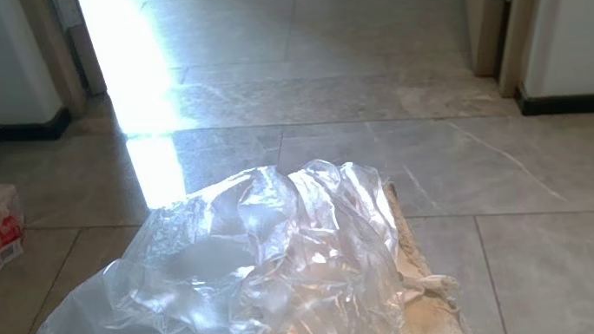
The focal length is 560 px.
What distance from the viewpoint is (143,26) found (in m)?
2.074

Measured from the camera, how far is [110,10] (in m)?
2.241

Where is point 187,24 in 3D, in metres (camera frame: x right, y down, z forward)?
(-0.392, -0.499, 2.053)

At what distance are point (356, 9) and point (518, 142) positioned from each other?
0.946 metres

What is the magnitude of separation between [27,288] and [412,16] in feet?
4.803

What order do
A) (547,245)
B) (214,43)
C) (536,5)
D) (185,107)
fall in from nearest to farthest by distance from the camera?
1. (547,245)
2. (536,5)
3. (185,107)
4. (214,43)

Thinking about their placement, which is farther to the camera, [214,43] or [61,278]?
[214,43]

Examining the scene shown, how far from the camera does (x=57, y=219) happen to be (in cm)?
120.9

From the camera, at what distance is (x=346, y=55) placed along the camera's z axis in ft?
5.716

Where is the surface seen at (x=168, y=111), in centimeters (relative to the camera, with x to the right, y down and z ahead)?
(-35.2, -14.8, 155.0)

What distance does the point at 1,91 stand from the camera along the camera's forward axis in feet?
4.660

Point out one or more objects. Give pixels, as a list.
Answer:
- trash bag [222, 276]

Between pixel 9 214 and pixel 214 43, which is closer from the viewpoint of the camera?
pixel 9 214

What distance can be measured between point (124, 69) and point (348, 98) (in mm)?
732

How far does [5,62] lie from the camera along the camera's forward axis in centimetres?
137.5

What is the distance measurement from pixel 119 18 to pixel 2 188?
1.165 meters

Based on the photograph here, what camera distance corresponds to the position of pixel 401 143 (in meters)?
1.329

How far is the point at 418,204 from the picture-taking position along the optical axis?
1145 millimetres
